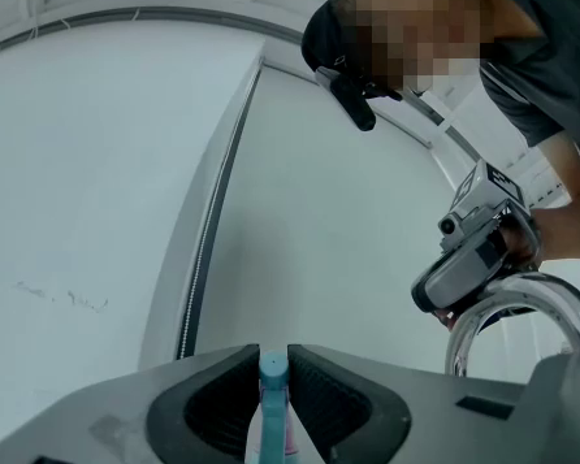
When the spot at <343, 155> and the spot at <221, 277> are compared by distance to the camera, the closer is the spot at <221, 277>.
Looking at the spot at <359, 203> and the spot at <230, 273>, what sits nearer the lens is the spot at <230, 273>.
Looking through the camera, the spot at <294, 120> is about 30 in away.
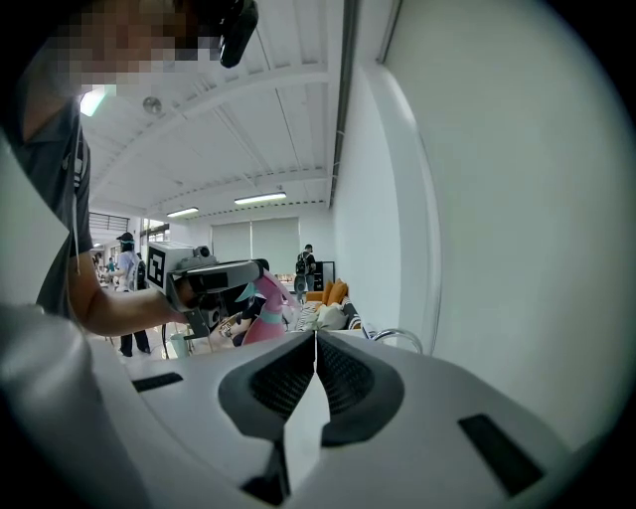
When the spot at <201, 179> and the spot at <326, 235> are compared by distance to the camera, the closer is the spot at <201, 179>.
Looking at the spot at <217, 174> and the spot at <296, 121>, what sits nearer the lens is the spot at <296, 121>.
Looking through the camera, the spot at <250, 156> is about 77 in away.
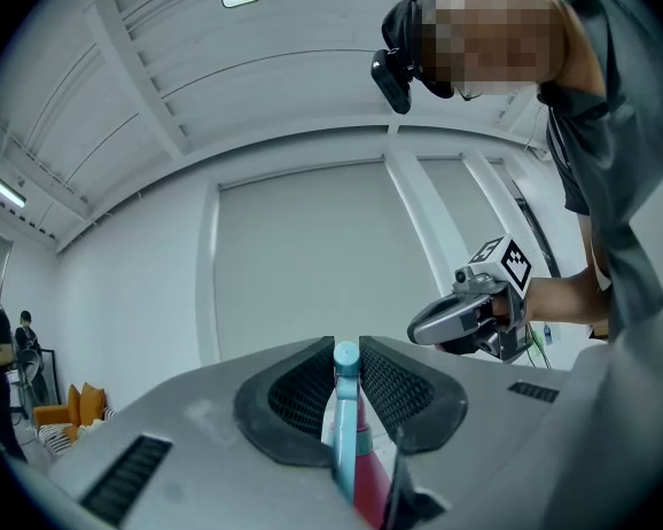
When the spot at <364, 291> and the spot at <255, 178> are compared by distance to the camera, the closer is the spot at <364, 291>.
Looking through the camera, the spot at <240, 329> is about 40 in away.
